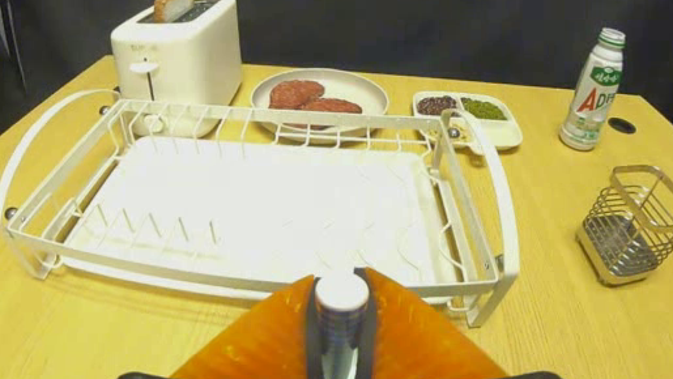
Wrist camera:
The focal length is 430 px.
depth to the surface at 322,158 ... 49.9 cm
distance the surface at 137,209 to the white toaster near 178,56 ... 20.3 cm
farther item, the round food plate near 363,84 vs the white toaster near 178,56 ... the round food plate
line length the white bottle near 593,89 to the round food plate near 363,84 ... 35.0 cm
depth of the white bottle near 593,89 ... 48.4 cm
